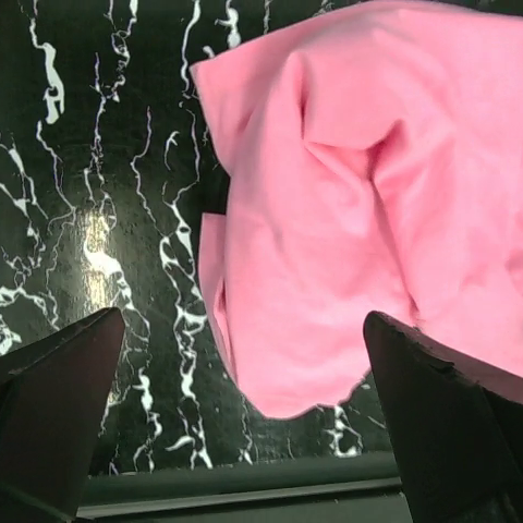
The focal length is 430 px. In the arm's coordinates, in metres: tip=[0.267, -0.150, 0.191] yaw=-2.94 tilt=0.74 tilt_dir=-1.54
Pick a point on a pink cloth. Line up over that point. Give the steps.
Pink cloth: at (386, 131)
Going straight down, the gripper lands at: (210, 259)
Gap right in the image ≈ 0.106 m
Gap up in the image ≈ 0.088 m
Image right, in the arm's axes = (cos(yaw), sin(yaw)) = (cos(-2.94), sin(-2.94)) = (-0.980, -0.200)
Image up, in the arm's axes = (-sin(yaw), cos(yaw)) = (0.200, -0.980)
Move = gap right × image right + gap up × image up = 0.106 × (-0.980, -0.200) + 0.088 × (0.200, -0.980) = (-0.086, -0.107) m
Goal = tip + move = (0.267, -0.150) + (-0.086, -0.107) = (0.181, -0.257) m
Length of the move = √((-0.086)² + (-0.107)²) = 0.137 m
Lined up before the move (within 0.02 m)? 0.137 ≥ 0.02, so no
